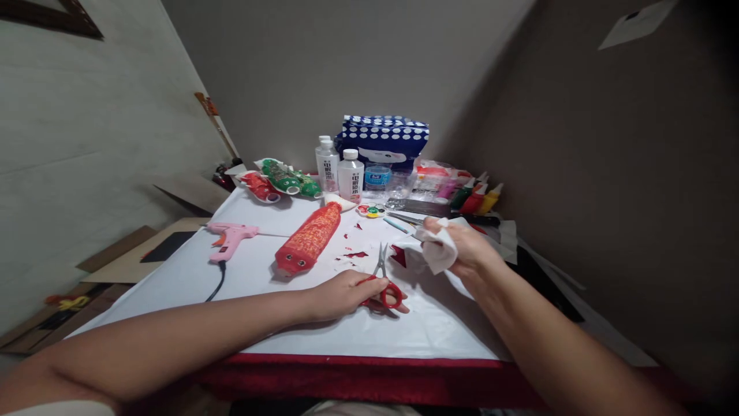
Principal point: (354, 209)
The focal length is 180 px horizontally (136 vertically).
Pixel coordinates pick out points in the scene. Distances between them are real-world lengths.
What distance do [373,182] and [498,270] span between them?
1.195 feet

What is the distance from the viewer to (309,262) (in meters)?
0.282

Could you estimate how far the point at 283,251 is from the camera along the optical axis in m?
0.279

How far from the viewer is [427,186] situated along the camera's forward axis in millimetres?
539

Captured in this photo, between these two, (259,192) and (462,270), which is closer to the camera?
(462,270)

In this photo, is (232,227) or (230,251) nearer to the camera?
(230,251)

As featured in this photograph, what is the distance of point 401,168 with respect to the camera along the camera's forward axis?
0.513 meters

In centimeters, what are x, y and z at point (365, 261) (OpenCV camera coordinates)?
(2.0, 12.7, 33.0)

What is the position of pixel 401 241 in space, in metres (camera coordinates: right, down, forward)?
(0.098, 0.089, 0.376)

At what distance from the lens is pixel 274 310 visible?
198 mm

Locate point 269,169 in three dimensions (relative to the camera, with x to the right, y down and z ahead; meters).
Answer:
(-0.225, -0.140, 0.478)

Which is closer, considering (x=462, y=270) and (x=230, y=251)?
(x=462, y=270)

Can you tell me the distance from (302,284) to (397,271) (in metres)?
0.161

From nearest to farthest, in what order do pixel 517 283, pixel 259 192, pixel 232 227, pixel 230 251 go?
pixel 517 283 → pixel 230 251 → pixel 232 227 → pixel 259 192

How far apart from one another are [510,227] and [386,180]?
0.320 m

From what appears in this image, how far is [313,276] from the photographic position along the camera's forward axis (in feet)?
0.978

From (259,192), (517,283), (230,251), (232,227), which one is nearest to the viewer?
(517,283)

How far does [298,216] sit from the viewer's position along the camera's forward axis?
0.459m

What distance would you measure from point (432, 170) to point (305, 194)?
15.10 inches

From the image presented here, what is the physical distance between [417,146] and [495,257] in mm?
366

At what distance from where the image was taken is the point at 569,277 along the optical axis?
0.297 m

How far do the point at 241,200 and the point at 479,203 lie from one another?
25.40 inches

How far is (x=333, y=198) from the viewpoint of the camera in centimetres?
45.0
